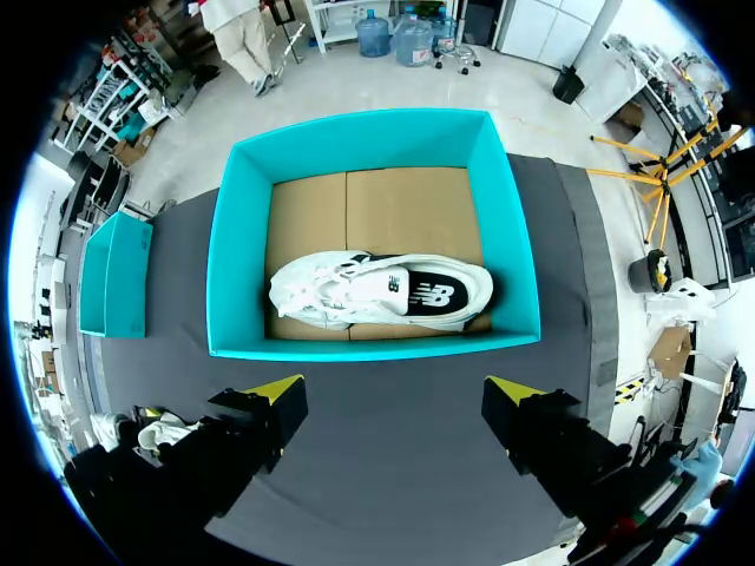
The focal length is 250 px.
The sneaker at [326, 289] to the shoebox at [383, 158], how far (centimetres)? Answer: Roughly 23.2 centimetres in a straight line.
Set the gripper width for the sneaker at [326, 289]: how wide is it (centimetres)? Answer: Something like 7.2 centimetres.
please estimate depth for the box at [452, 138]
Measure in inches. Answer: Looks like 12.2 inches.
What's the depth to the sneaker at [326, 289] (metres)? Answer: Its depth is about 0.283 metres.
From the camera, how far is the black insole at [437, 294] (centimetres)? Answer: Looks like 31.3 centimetres.
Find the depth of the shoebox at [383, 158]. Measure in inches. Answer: Estimated at 14.1 inches.
